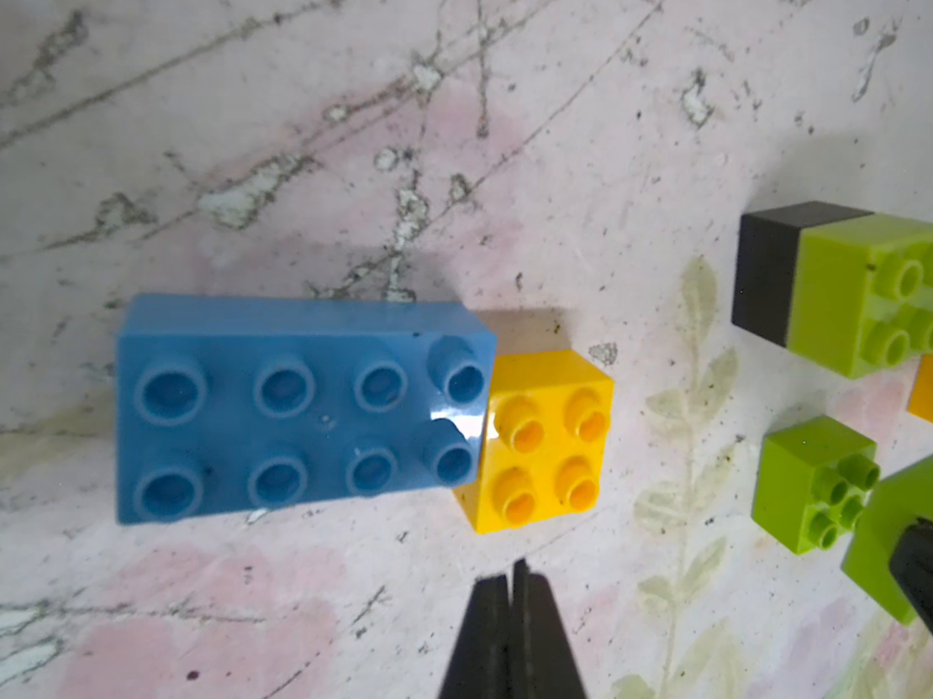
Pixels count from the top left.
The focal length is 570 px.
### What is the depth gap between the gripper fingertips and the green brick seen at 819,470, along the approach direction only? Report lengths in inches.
2.7 inches

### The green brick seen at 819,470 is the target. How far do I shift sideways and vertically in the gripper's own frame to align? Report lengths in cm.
9.5 centimetres to the right; 3.5 centimetres down

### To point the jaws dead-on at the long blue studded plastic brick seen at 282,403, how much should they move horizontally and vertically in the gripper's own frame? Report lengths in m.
0.037 metres to the left; 0.030 metres up

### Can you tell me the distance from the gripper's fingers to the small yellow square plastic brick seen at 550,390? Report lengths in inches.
1.6 inches

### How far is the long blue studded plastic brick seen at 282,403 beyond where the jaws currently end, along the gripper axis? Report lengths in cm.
1.3 centimetres

